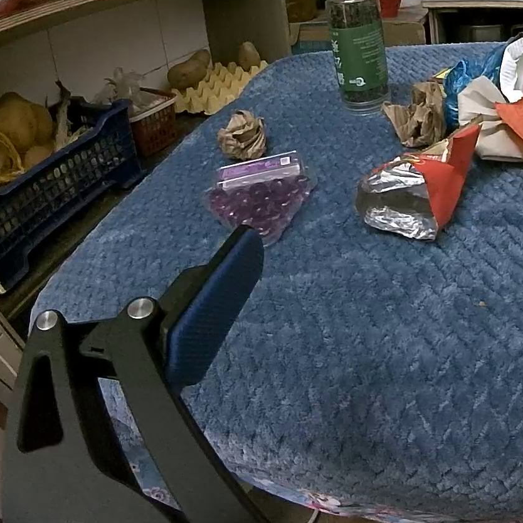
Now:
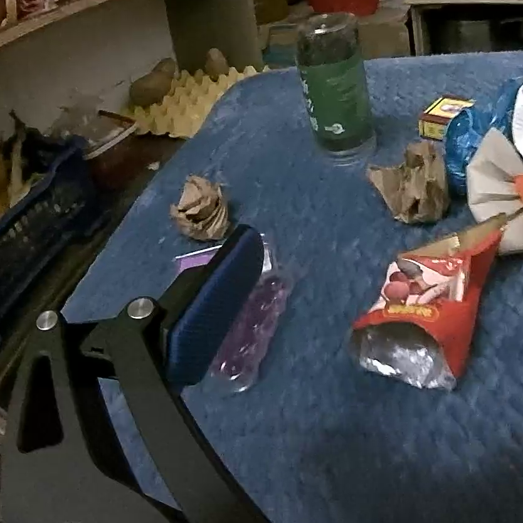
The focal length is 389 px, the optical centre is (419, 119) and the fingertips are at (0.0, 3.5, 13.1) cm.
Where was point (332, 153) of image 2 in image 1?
[354, 104]
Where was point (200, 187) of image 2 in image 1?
[246, 116]
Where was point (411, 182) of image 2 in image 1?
[416, 114]
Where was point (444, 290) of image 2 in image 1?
[430, 159]
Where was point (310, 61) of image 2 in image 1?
[341, 25]
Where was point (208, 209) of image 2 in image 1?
[250, 132]
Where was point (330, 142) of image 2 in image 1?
[353, 94]
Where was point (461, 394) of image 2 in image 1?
[443, 249]
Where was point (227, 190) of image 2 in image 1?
[265, 126]
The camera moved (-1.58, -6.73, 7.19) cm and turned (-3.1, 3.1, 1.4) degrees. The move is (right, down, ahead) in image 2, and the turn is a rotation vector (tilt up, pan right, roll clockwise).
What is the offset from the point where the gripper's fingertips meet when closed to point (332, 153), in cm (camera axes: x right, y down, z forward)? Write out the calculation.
Match in image 1: (354, 104)
Lens distortion: small
Corrected for the turn = (354, 104) rotated by (3.1, -3.1, -1.4) degrees = (331, 84)
Parallax in y = 84 - 153 = -69 px
Pixels from centre = 84 - 119 = -35 px
Depth = (focal length * move down - pixels from centre * move ahead) / parallax = (389 * (-6.73) - (-35) * 7.19) / (-69) = (-2617.97 - (-251.65)) / (-69) = -2366.32 / (-69) = 34.3 cm
Right of the camera ≈ -7.9 cm
Down from the camera ≈ 3.0 cm
From the fingertips = (right, down, depth) - fingertips = (-7.9, 3.0, 34.3) - (0.0, 3.5, 13.1) = (-7.9, -0.5, 21.2) cm
Between the fingers? no
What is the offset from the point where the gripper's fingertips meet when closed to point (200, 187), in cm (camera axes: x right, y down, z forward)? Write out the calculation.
Match in image 1: (246, 116)
Lens distortion: too large to triangulate
Estimated depth ≈ 25.3 cm
Right of the camera ≈ -16.3 cm
Down from the camera ≈ 5.0 cm
From the fingertips = (right, down, depth) - fingertips = (-16.3, 5.0, 25.3) - (0.0, 3.5, 13.1) = (-16.3, 1.5, 12.2) cm
Between the fingers? no
